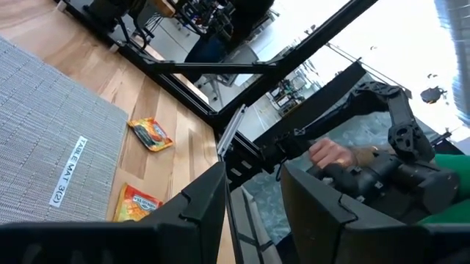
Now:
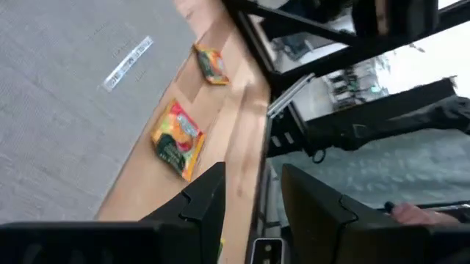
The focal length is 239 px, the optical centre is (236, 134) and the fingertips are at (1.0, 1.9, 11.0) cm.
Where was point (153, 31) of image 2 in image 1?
[84, 128]
